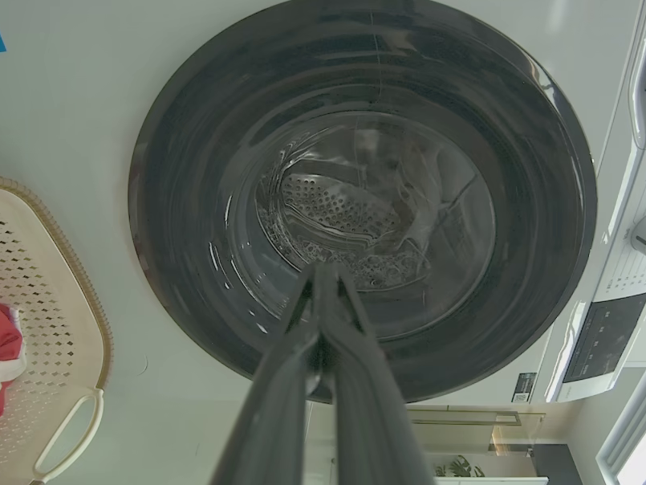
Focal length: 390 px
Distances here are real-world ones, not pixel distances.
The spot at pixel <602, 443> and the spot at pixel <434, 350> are 286.3 centimetres apart.
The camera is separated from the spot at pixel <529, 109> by 33.8 centimetres.
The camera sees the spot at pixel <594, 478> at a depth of 253.4 centimetres.
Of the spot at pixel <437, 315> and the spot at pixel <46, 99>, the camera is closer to the spot at pixel <46, 99>.
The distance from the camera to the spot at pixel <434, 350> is 49.9 centimetres.
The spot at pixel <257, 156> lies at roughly 42.7 centimetres from the camera.
